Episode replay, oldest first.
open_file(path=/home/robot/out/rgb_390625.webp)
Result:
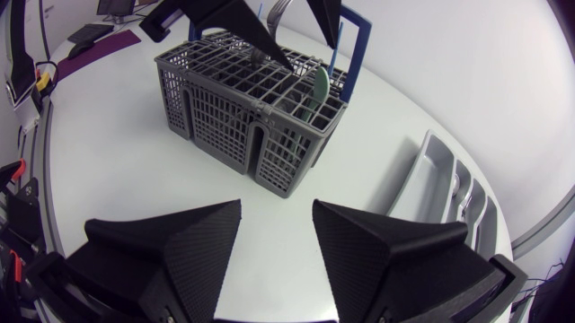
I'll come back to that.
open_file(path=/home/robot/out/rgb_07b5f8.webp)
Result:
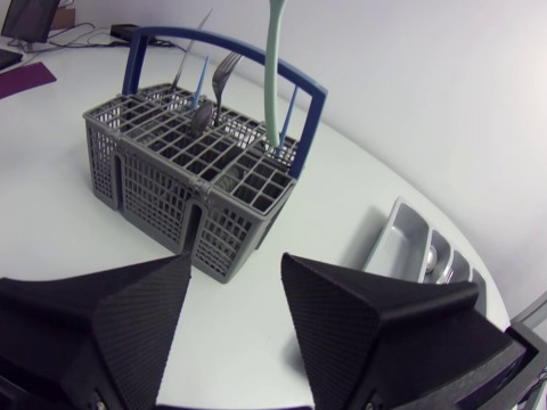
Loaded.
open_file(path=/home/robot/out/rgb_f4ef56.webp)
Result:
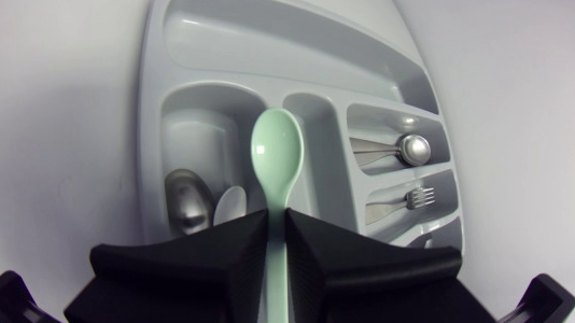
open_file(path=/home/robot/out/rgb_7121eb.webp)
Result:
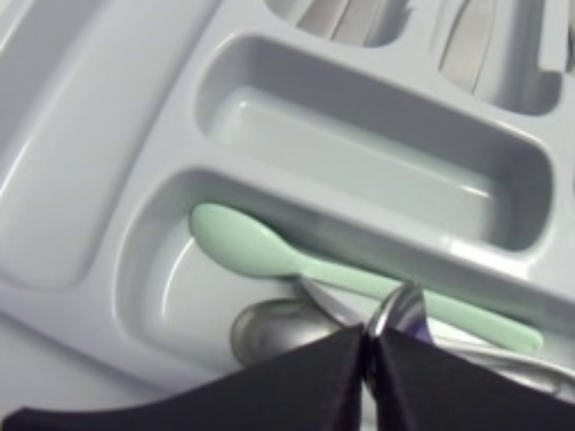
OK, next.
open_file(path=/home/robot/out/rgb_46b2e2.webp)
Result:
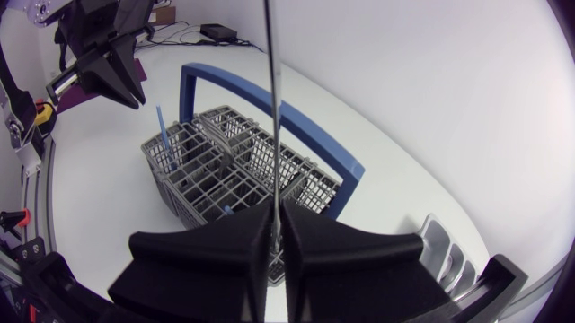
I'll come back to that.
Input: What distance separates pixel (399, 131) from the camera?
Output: 591 mm.
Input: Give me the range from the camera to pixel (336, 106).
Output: 649 mm.
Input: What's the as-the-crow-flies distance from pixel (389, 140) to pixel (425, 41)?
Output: 341 mm.
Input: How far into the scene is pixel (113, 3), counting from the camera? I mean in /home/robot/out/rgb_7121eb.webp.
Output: 222 mm.
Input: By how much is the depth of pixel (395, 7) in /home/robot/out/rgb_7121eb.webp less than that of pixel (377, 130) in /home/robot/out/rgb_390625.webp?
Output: 163 mm.
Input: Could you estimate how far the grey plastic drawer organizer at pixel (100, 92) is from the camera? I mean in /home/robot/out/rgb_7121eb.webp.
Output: 209 mm.
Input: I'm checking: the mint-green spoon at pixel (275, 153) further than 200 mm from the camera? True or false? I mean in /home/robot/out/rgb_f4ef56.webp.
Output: False.
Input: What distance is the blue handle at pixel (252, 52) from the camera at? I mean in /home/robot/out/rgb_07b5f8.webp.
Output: 186 mm.
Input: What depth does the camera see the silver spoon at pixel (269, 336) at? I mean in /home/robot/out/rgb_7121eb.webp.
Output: 173 mm.
